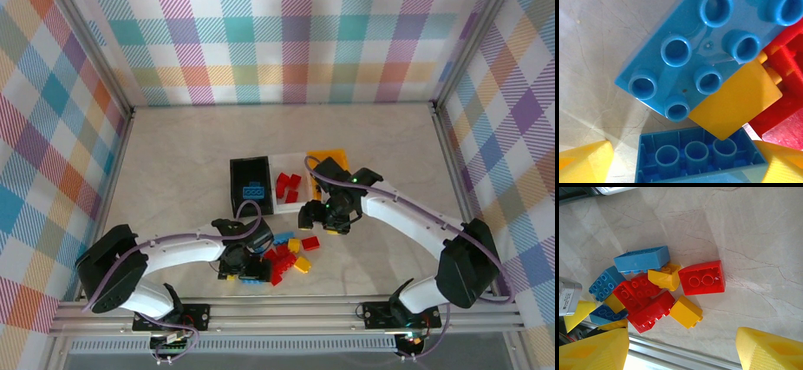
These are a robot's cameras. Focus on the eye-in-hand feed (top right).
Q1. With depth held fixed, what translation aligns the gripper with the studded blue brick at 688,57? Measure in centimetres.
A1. In its own frame, the gripper should go toward the studded blue brick at 688,57 by 0.2 cm to the right and 6.2 cm up.

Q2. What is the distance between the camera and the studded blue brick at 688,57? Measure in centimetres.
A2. The distance from the camera to the studded blue brick at 688,57 is 4.6 cm.

